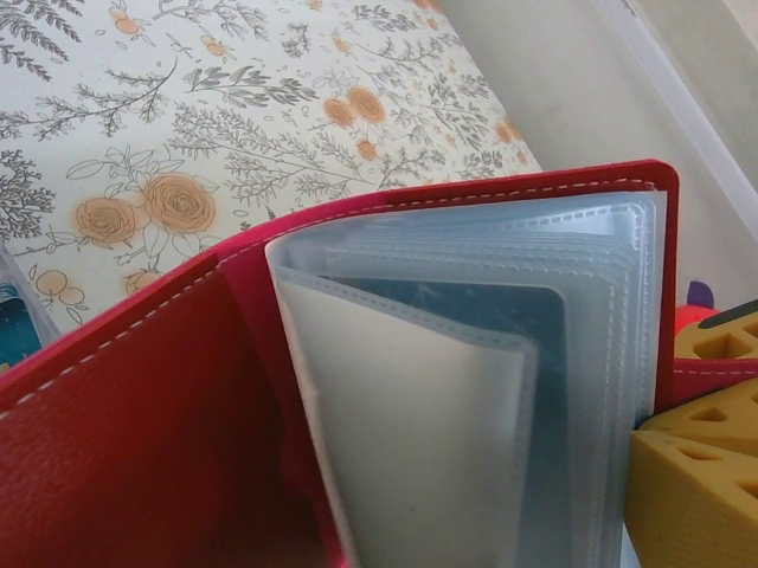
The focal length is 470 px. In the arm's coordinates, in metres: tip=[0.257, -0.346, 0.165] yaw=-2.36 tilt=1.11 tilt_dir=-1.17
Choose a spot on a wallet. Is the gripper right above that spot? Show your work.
Wallet: pixel (400, 378)
Spot straight below the gripper: (383, 457)
Gap right in the image ≈ -0.008 m, after correcting for the viewing angle (in raw pixels, the point is right of the landing spot)
Gap up in the image ≈ 0.011 m
Image right, in the arm's axes = (cos(yaw), sin(yaw)) = (cos(-2.36), sin(-2.36)) = (-0.710, -0.704)
Image up, in the arm's axes = (-sin(yaw), cos(yaw)) = (0.704, -0.710)
Move = gap right × image right + gap up × image up = -0.008 × (-0.710, -0.704) + 0.011 × (0.704, -0.710) = (0.013, -0.002) m
Goal = tip + move = (0.257, -0.346) + (0.013, -0.002) = (0.270, -0.348) m
Length of the move = √(0.013² + (-0.002)²) = 0.013 m
Lined up (within 0.02 m)? 0.013 < 0.02, so yes
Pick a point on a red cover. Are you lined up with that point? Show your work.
Red cover: pixel (156, 440)
Spot straight below the gripper: (383, 457)
Gap right in the image ≈ -0.040 m
Gap up in the image ≈ 0.002 m
Image right, in the arm's axes = (cos(yaw), sin(yaw)) = (cos(-2.36), sin(-2.36)) = (-0.710, -0.704)
Image up, in the arm's axes = (-sin(yaw), cos(yaw)) = (0.704, -0.710)
Move = gap right × image right + gap up × image up = -0.040 × (-0.710, -0.704) + 0.002 × (0.704, -0.710) = (0.030, 0.027) m
Goal = tip + move = (0.257, -0.346) + (0.030, 0.027) = (0.287, -0.319) m
Length of the move = √(0.030² + 0.027²) = 0.040 m
Lined up (within 0.02 m)? 0.040 ≥ 0.02, so no
